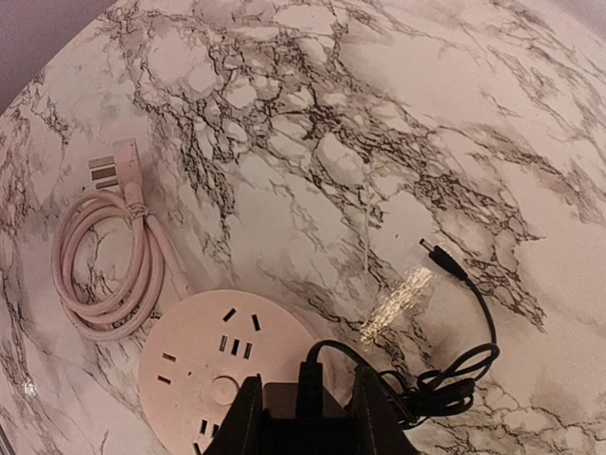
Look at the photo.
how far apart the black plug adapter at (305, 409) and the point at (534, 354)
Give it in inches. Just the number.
6.0
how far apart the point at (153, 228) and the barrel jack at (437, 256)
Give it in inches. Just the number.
6.8
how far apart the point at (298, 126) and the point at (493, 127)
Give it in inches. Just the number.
5.4
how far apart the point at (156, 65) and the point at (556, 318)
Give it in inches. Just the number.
14.2
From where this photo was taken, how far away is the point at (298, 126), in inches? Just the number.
8.3
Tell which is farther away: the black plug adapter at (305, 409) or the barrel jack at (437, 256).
barrel jack
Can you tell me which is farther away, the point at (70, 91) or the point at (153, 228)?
point at (70, 91)
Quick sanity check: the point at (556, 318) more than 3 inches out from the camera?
Yes.
